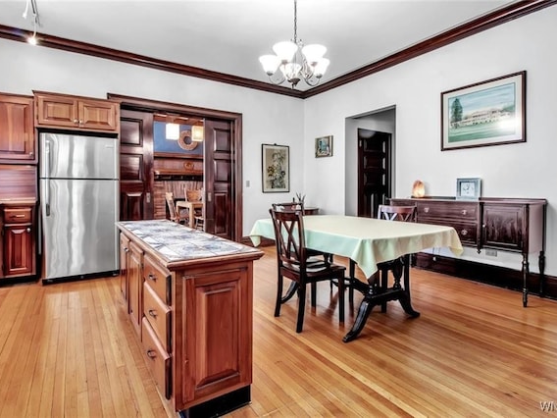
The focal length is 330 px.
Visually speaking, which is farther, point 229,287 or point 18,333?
point 18,333

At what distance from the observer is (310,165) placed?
6.52 meters

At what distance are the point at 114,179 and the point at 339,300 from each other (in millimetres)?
3061

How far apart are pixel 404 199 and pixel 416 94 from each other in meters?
1.48

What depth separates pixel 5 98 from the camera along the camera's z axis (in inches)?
150

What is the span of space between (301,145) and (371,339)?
4766 mm

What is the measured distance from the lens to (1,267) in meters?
3.67

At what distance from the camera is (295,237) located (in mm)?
2777

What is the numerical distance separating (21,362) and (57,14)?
3500mm

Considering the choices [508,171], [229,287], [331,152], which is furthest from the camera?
[331,152]

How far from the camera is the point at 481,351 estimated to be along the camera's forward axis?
2.19 meters

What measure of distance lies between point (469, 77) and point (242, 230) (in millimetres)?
4012

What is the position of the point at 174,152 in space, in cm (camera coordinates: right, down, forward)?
(-275, -149, 887)

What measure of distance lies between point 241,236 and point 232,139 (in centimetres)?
171

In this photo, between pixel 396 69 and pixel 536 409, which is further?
pixel 396 69

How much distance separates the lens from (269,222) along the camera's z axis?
3.19 meters

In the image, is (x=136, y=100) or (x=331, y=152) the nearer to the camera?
(x=136, y=100)

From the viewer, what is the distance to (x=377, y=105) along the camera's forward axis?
513cm

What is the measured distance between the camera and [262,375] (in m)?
1.95

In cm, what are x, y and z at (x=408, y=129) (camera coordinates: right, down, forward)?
(183, -112, 468)

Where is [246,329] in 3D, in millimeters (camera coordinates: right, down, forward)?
(-155, 587, 1638)

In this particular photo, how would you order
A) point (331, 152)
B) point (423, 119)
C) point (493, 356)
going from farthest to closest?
point (331, 152)
point (423, 119)
point (493, 356)

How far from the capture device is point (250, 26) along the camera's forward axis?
386cm
